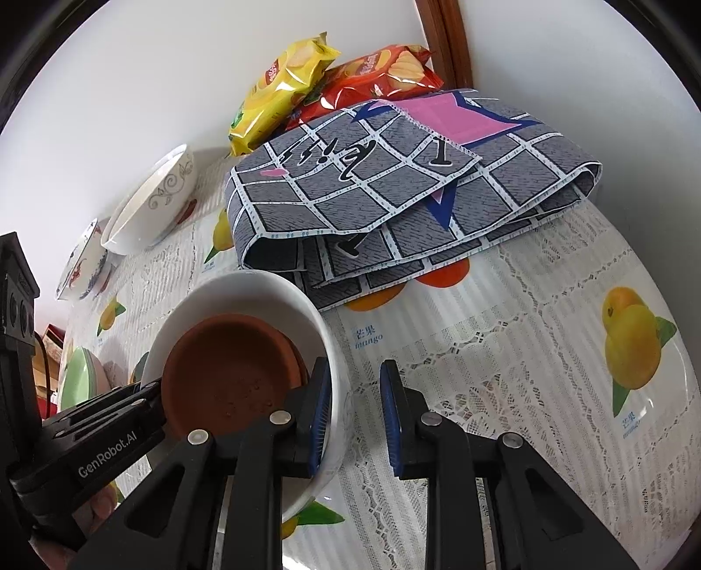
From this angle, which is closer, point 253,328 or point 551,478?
point 551,478

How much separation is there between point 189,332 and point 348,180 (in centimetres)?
14.1

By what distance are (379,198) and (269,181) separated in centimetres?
8.6

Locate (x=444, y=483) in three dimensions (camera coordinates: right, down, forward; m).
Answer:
(0.020, 0.042, 0.049)

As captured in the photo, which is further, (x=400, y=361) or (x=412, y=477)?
(x=400, y=361)

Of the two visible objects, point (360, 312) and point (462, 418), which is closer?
point (462, 418)

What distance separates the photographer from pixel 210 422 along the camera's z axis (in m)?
0.111

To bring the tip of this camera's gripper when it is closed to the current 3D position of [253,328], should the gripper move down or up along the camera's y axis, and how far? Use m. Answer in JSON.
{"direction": "up", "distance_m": 0.022}

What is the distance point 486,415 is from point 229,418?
128 mm

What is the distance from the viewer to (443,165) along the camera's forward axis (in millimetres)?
160

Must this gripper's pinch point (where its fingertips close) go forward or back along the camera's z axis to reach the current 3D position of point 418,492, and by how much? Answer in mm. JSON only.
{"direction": "back", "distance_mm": 24}

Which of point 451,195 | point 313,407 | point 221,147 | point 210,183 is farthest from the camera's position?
point 221,147

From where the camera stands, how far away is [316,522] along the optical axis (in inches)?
4.29

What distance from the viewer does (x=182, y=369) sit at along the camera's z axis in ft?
0.366

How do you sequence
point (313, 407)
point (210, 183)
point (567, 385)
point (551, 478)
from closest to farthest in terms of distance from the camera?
point (551, 478) < point (313, 407) < point (567, 385) < point (210, 183)

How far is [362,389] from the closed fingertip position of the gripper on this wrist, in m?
0.016

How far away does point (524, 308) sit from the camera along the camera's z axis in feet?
0.432

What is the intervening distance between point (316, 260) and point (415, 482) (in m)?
0.134

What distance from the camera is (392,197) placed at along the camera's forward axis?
0.520 feet

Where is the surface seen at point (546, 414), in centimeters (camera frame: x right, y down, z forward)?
(9.6, 5.8, 10.3)

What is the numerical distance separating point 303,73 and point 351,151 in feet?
0.450

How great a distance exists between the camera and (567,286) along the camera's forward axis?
0.128 meters

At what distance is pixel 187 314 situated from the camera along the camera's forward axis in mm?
131

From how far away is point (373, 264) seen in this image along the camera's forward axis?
150 mm

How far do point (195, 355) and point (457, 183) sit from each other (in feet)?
0.606

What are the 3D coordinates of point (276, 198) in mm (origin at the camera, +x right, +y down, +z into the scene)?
(-52, -64, 160)

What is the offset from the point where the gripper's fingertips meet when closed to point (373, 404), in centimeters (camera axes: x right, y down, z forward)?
(0.8, 1.9, 0.5)
